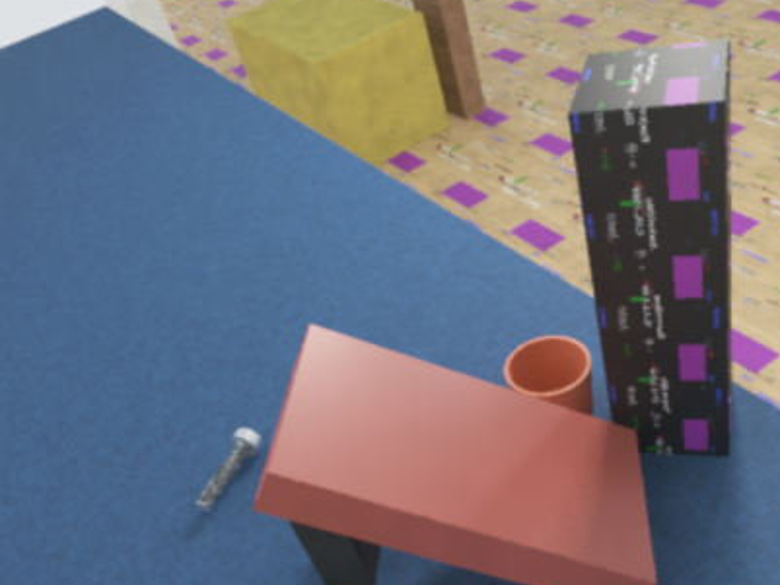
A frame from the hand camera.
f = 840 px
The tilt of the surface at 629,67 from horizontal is 0°.
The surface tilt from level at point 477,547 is 90°.
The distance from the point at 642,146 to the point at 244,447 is 38.7 cm.
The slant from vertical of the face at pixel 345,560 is 0°.
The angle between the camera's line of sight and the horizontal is 35°.
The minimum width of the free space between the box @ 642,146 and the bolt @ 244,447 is 27.3 cm.
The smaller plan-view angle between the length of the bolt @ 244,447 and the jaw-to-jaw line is 69°.
